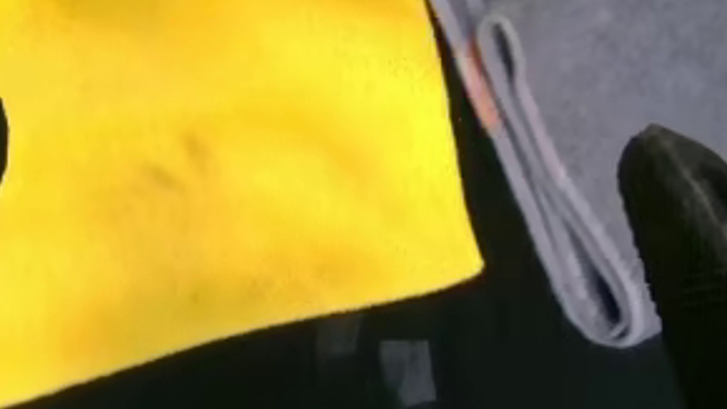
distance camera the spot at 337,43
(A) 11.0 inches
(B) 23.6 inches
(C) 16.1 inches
(A) 11.0 inches
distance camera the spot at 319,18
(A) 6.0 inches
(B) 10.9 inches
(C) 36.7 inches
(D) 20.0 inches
(B) 10.9 inches
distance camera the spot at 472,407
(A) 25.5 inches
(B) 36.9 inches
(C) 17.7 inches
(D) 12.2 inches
(D) 12.2 inches
